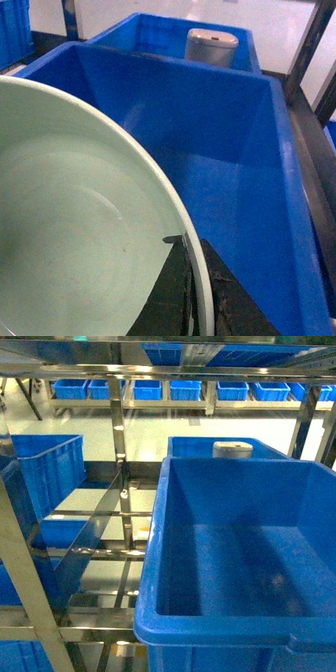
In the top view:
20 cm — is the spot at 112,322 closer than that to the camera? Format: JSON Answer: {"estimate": true}
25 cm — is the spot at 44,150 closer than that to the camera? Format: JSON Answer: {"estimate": true}
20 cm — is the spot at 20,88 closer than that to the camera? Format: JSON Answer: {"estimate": true}
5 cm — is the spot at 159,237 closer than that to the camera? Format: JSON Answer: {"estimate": false}
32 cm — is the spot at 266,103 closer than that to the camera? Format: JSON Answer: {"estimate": false}
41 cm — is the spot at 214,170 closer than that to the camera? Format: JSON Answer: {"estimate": false}
